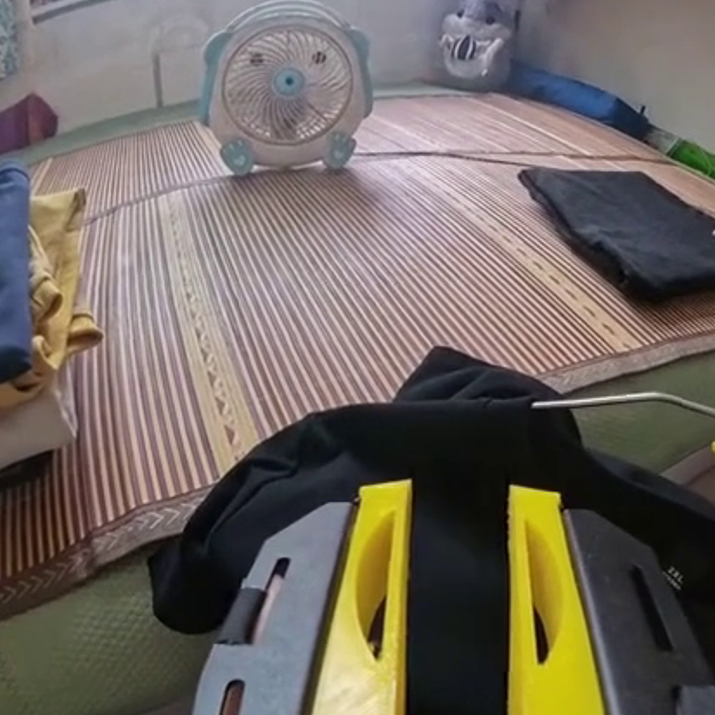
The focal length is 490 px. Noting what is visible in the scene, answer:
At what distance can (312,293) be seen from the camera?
59.7 centimetres

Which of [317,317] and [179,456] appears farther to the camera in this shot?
[317,317]

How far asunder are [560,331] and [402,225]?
1.008 ft

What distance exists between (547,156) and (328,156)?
0.522m

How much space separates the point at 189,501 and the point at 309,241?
429mm

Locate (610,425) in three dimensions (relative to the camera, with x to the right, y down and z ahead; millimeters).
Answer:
(265, 60, 467)

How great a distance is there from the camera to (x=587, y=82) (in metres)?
1.698

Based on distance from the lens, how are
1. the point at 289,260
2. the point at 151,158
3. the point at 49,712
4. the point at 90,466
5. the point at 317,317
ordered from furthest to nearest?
the point at 151,158, the point at 289,260, the point at 317,317, the point at 90,466, the point at 49,712

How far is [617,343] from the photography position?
0.529 meters

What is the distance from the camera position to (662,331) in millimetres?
550

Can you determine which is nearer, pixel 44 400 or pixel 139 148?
pixel 44 400

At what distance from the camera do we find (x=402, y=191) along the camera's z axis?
0.855 metres

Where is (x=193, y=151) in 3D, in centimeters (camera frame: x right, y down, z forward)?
(-39.2, -49.6, 112.3)

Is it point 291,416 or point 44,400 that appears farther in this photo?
point 291,416

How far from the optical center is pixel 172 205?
83.7 cm

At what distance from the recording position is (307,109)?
90.9cm

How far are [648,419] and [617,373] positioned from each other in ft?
0.225

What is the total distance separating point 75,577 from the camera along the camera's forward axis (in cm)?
33.1

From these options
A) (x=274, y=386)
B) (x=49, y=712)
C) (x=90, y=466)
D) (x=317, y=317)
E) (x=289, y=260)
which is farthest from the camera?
(x=289, y=260)

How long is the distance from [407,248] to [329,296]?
158 millimetres

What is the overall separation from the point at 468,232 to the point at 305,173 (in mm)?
369

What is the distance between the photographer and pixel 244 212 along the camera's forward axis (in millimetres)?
790

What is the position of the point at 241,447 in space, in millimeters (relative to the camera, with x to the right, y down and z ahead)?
(-101, 72, 416)
